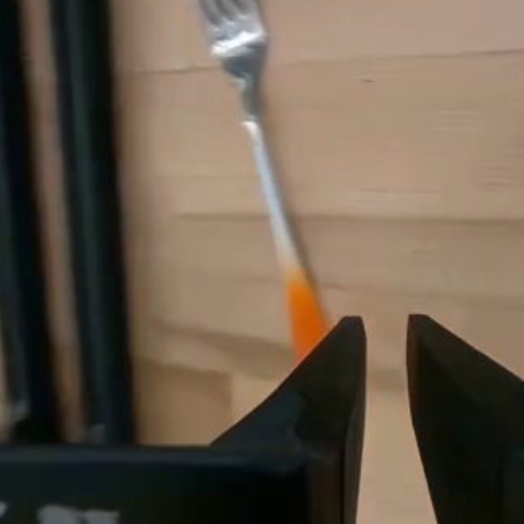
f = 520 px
### How far across, left or right, is the fork at <239, 39> from the jaws? Tell me briefly.
Looks like 0.049 m to the left.

### Forward gap along the gripper's pointing direction between gripper tips and the fork at <239, 39>? Tell me briefly.
Roughly 0.145 m ahead of the tips.

### Using the camera on my hand, how far up or down is the fork at <239, 39> from where I point? Tell me briefly.
I'd say 0.064 m up.

